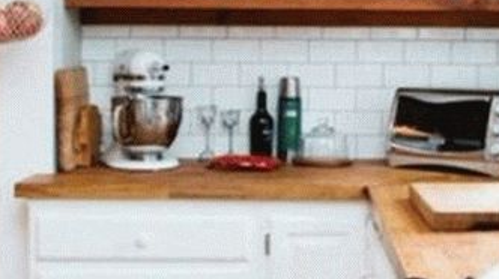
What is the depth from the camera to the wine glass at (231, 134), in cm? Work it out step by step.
Edges: (230, 108), (230, 154)
Real size parallel to the image plane ≈ 15.2 cm
Size in pixels = 154 - 108 = 46 px
Focal length ≈ 1100 px
Depth = focal length · real size / size in pixels = 1100 · 15.2 / 46 = 363.5 cm
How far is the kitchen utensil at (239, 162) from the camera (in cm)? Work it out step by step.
Edges: (207, 163), (281, 164)
Real size parallel to the image plane ≈ 21.8 cm
Size in pixels = √((281 - 207)² + (164 - 163)²) = 74 px
Depth = focal length · real size / size in pixels = 1100 · 21.8 / 74 = 324.1 cm
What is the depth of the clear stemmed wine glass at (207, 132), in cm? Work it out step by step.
Edges: (207, 105), (207, 160)
Real size parallel to the image plane ≈ 18.3 cm
Size in pixels = 160 - 105 = 55 px
Depth = focal length · real size / size in pixels = 1100 · 18.3 / 55 = 366.0 cm
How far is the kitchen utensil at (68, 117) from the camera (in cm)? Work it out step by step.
Edges: (71, 65), (74, 169)
Real size parallel to the image plane ≈ 30.3 cm
Size in pixels = √((74 - 71)² + (169 - 65)²) = 104 px
Depth = focal length · real size / size in pixels = 1100 · 30.3 / 104 = 320.5 cm
